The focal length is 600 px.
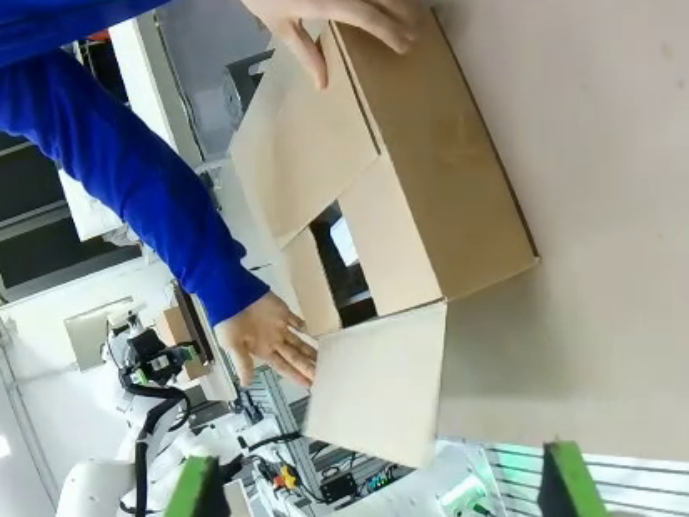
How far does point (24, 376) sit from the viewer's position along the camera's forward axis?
5115 millimetres

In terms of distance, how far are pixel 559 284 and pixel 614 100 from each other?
0.169m

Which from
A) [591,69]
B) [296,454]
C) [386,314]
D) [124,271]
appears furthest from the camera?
[124,271]

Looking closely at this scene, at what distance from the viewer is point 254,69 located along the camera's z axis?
8.320 feet

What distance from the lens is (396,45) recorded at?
45.8 centimetres

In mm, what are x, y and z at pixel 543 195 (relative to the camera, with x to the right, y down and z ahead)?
(158, -51, 462)

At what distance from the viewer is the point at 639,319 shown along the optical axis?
15.99 inches

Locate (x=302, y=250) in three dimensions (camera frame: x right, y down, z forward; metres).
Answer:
(-0.048, -0.009, 0.690)

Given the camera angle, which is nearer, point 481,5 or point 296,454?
point 481,5

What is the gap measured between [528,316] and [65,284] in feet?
18.518

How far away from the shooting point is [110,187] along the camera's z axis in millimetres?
698

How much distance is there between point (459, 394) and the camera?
689 millimetres

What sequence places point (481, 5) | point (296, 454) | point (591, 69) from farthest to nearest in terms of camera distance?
point (296, 454), point (481, 5), point (591, 69)

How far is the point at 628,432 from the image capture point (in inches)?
17.56

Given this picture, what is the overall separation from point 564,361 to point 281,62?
40.2cm

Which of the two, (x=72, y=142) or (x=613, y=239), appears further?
(x=72, y=142)

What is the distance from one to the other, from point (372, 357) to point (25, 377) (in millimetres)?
5567

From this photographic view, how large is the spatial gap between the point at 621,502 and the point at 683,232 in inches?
18.92

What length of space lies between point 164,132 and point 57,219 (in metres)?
4.192

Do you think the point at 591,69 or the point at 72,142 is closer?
the point at 591,69

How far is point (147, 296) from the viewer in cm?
566.4

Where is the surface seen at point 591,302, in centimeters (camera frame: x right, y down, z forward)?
(19.4, 3.3, 44.7)

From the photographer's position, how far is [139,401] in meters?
1.075
